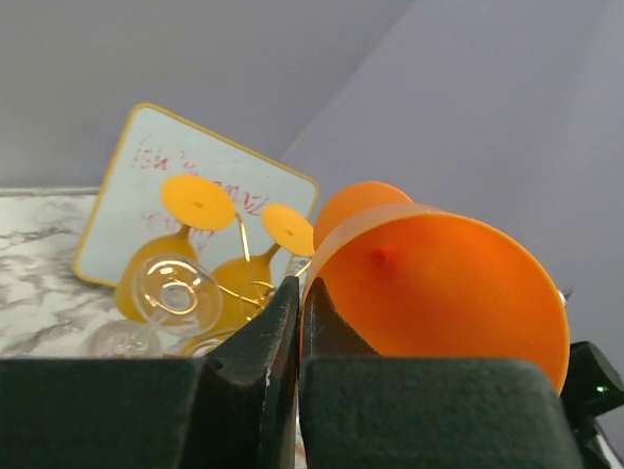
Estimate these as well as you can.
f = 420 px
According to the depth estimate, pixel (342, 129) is 1005 mm from the camera.
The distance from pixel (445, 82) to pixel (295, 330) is 850 mm.
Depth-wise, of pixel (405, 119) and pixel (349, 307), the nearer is pixel (349, 307).
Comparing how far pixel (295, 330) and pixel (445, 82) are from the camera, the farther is pixel (445, 82).
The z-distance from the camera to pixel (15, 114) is 573 mm.
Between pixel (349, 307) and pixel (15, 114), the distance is 608 mm.
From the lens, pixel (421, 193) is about 910 mm away.
